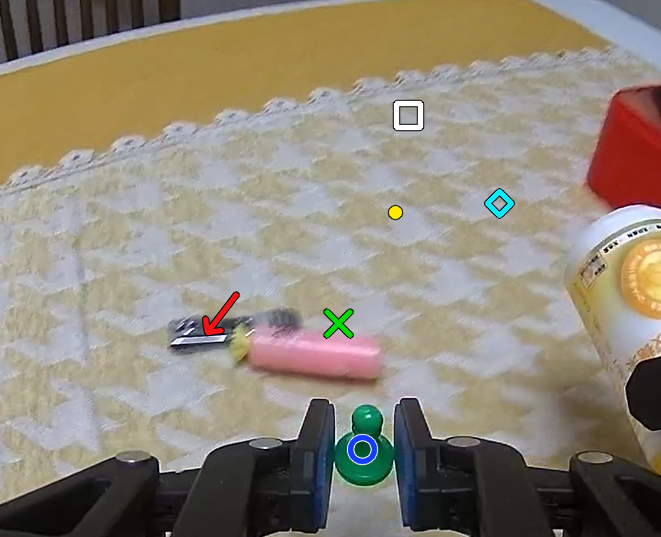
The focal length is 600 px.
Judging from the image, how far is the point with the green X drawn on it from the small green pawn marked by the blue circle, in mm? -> approximately 127 mm
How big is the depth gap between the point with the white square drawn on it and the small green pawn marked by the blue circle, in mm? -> approximately 259 mm
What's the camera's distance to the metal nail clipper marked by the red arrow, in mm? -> approximately 255 mm
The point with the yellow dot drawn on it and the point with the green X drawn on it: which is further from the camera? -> the point with the yellow dot drawn on it
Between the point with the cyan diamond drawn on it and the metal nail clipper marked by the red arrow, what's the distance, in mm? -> approximately 182 mm
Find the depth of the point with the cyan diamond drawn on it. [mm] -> approximately 336 mm
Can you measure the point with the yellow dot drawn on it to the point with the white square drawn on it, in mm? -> approximately 109 mm
